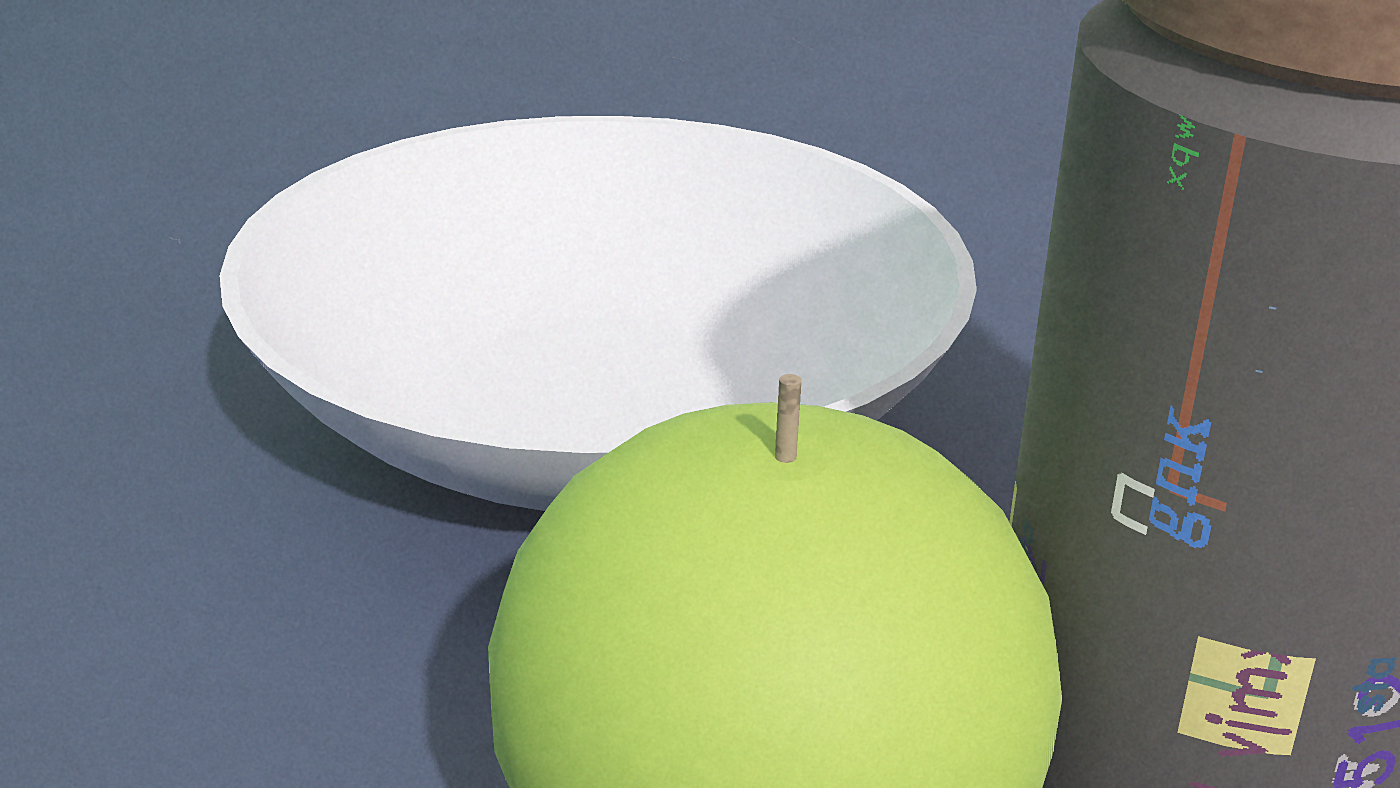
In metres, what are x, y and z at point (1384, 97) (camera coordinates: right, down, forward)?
(0.067, -0.029, 0.172)

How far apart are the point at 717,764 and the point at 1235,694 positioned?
6.6 centimetres

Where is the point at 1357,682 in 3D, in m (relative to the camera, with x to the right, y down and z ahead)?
(0.076, 0.033, 0.203)

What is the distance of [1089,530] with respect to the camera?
8.25 inches

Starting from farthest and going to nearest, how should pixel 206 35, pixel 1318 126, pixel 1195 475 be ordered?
pixel 206 35 > pixel 1195 475 > pixel 1318 126

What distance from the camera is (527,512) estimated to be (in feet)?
0.988

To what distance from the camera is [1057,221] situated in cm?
20.8

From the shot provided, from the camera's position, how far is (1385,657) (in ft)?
0.660

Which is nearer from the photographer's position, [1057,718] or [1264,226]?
[1264,226]

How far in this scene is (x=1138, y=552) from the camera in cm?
20.4

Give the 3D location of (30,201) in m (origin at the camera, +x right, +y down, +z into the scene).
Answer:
(-0.155, -0.045, 0.405)

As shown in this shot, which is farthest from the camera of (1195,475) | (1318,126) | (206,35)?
(206,35)

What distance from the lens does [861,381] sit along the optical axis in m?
0.318

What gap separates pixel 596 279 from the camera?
0.362 metres

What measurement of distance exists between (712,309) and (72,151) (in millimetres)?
179

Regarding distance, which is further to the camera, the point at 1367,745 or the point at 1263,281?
the point at 1367,745

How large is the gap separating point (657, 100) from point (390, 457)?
21.8cm

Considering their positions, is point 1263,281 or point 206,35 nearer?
point 1263,281

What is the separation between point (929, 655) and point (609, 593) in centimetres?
3.5

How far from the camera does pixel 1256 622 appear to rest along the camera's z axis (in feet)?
0.656

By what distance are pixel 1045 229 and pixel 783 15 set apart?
160mm

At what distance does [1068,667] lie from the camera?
8.65 inches

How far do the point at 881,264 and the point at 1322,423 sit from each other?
0.158 metres
